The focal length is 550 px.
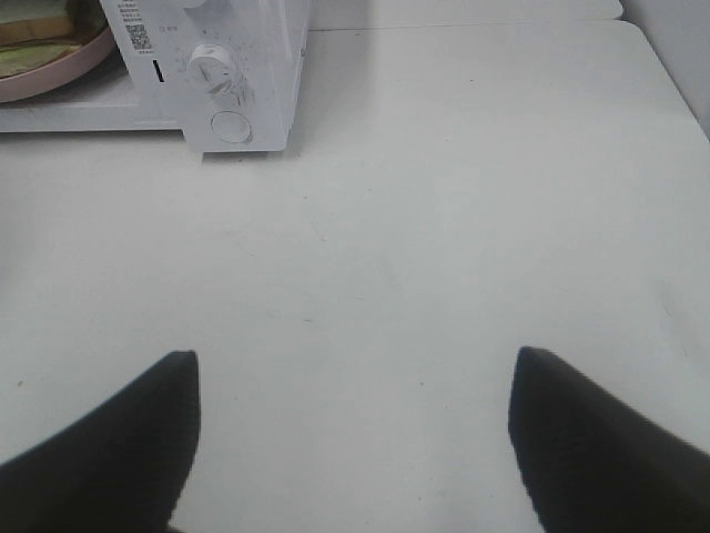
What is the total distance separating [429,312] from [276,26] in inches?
10.62

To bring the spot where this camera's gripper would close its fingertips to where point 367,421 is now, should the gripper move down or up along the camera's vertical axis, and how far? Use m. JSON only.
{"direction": "down", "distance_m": 0.085}

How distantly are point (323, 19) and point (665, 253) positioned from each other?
19.08 inches

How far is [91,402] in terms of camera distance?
38.4cm

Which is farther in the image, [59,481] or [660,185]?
[660,185]

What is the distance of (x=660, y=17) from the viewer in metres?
0.619

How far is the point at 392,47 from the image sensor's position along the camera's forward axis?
25.85 inches

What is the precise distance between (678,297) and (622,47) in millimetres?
349

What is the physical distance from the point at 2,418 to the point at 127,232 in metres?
0.170

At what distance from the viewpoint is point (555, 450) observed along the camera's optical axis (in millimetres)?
100

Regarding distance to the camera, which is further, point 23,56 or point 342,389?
point 23,56

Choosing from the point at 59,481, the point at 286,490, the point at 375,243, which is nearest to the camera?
the point at 59,481

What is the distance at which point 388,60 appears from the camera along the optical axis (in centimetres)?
63.8

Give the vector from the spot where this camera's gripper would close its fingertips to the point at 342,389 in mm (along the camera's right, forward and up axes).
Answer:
(-9, 259, -68)

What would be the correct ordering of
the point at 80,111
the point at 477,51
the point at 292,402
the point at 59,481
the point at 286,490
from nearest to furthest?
the point at 59,481 < the point at 286,490 < the point at 292,402 < the point at 80,111 < the point at 477,51

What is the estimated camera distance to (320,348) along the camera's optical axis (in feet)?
1.315

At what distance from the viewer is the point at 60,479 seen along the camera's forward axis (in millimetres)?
71

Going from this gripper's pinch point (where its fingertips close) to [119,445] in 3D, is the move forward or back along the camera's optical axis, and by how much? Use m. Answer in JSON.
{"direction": "back", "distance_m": 0.039}

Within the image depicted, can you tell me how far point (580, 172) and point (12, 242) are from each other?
1.658ft

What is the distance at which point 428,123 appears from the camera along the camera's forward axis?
561 millimetres

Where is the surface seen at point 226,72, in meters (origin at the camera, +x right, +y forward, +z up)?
(-0.101, 0.440, 0.136)

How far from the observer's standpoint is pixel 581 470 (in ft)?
0.298

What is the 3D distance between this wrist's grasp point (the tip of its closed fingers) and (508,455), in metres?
0.264

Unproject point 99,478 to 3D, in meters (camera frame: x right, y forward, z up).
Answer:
(-0.034, 0.074, -0.031)

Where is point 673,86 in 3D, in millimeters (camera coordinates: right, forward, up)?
(334, 586, 166)

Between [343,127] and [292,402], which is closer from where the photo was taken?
[292,402]

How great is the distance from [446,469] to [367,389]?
71 mm
